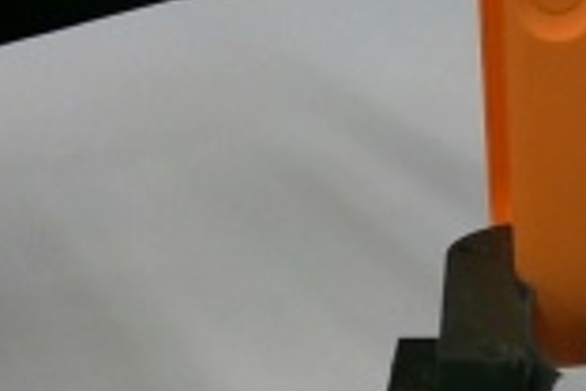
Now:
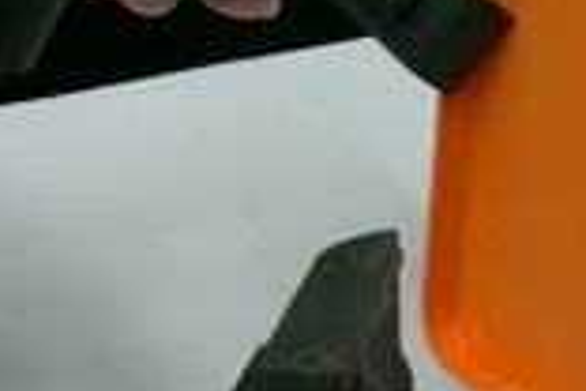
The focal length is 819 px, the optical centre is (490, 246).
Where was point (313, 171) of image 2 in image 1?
[249, 102]
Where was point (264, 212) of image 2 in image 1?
[199, 147]
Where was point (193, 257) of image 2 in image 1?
[126, 198]
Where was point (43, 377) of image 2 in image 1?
out of view
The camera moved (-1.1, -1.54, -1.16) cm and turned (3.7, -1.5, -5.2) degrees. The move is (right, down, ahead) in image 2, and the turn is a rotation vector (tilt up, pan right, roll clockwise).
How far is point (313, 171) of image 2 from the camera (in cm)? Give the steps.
Match in image 1: (249, 102)
Lens distortion: small
Without the rotation = (249, 102) rotated by (-3.7, 1.5, 5.2) degrees = (286, 137)
Shift in y = 137 - 171 = -34 px
Pixels from centre = 137 - 246 = -109 px
Depth = (focal length × move down - pixels from centre × move ahead) / shift = (819 × (-1.54) - (-109) × (-1.16)) / (-34) = (-1261.26 - 126.44) / (-34) = -1387.7 / (-34) = 40.8 cm
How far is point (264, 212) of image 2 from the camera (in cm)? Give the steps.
Match in image 1: (199, 147)
Lens distortion: small
Without the rotation = (199, 147) rotated by (-3.7, 1.5, 5.2) degrees = (232, 176)
Shift in y = 176 - 212 = -36 px
Pixels from centre = 176 - 246 = -70 px
Depth = (focal length × move down - pixels from centre × move ahead) / shift = (819 × (-1.54) - (-70) × (-1.16)) / (-36) = (-1261.26 - 81.2) / (-36) = -1342.46 / (-36) = 37.3 cm
